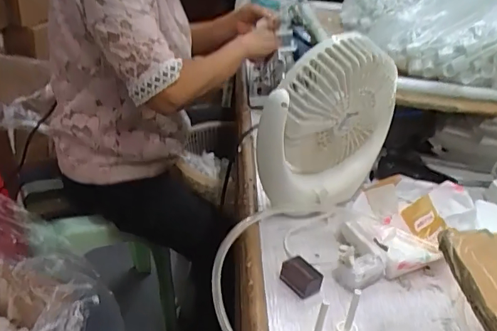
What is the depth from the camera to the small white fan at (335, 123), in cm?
55.4
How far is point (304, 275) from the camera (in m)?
0.468
